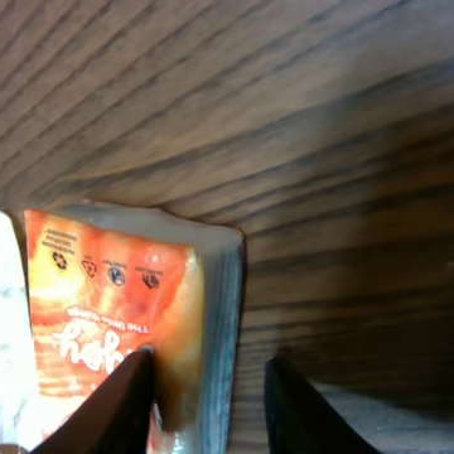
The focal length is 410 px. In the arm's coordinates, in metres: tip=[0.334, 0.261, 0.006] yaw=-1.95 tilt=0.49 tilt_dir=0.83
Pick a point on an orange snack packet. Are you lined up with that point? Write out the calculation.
Orange snack packet: pixel (116, 283)
Going straight down, the gripper lands at: (211, 375)
Offset right in the image ≈ -0.025 m
Offset up in the image ≈ 0.018 m
Image right, in the arm's axes = (cos(yaw), sin(yaw)) = (cos(-1.95), sin(-1.95)) = (-0.370, -0.929)
Image up, in the arm's axes = (-sin(yaw), cos(yaw)) = (0.929, -0.370)
Move = offset right * image right + offset up * image up = -0.025 * (-0.370, -0.929) + 0.018 * (0.929, -0.370) = (0.026, 0.017) m
Goal = tip + move = (0.334, 0.261) + (0.026, 0.017) = (0.360, 0.278) m
Length of the move = sqrt(0.026^2 + 0.017^2) = 0.031 m
Lined up (within 0.02 m)? 0.031 >= 0.02, so no
